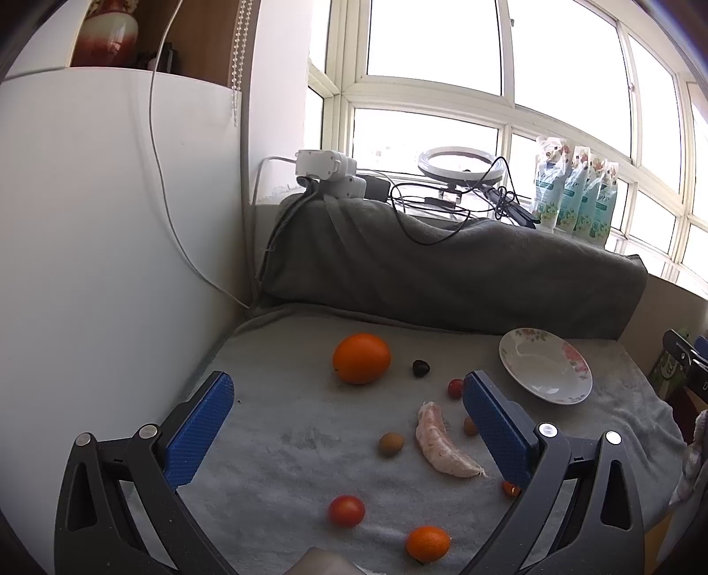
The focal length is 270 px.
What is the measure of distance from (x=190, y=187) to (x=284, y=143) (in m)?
0.30

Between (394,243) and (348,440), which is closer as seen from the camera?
(348,440)

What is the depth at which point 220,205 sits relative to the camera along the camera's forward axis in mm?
358

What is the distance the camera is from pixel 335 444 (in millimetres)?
256

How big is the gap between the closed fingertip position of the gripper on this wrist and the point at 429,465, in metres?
0.19

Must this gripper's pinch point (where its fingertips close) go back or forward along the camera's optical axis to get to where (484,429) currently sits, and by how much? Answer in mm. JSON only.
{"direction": "back", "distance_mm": 49}

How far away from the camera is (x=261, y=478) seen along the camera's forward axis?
21.0 centimetres

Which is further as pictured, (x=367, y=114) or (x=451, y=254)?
(x=367, y=114)

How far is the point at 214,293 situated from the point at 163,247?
0.13m

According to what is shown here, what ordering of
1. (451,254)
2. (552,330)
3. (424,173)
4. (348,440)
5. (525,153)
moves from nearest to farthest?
(348,440)
(451,254)
(552,330)
(424,173)
(525,153)

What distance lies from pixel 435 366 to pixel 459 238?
187 mm

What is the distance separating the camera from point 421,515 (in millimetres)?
181

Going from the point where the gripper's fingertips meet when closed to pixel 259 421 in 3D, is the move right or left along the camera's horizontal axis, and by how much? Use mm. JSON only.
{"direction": "left", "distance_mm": 101}

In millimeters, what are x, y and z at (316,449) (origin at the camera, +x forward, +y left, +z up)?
(249, 34, -162)

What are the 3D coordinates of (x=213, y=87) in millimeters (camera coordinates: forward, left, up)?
(256, 184, 281)

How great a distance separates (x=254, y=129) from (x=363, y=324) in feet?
1.27

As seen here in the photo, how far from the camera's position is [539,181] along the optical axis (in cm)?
49.4

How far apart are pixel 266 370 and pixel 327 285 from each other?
17.4cm

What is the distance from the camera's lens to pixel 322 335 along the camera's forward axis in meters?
0.43

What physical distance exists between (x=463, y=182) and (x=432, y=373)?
458 millimetres

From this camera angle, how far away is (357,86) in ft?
2.86

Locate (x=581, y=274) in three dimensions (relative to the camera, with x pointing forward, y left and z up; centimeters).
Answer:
(36.0, -42.2, 3.4)

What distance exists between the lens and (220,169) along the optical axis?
1.101 feet

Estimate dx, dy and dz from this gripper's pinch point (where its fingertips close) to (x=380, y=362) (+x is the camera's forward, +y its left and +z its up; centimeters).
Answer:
(19.8, -4.0, -5.1)

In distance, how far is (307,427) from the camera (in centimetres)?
27.4

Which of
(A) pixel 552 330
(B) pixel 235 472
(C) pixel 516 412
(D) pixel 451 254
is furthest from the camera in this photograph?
(A) pixel 552 330

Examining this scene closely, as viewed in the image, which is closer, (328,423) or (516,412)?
(516,412)
